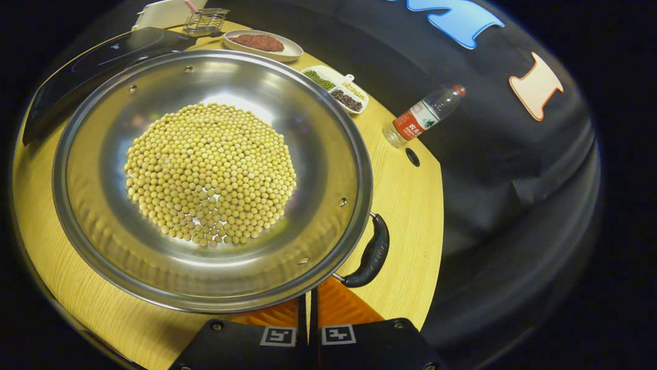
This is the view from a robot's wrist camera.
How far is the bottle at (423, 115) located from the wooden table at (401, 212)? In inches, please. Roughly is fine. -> 9 in
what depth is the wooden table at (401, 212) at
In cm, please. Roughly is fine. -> 31 cm
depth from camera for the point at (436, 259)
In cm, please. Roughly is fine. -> 31 cm
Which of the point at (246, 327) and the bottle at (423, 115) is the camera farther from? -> The bottle at (423, 115)
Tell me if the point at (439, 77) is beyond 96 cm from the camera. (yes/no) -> No
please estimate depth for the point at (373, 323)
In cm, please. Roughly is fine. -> 6 cm
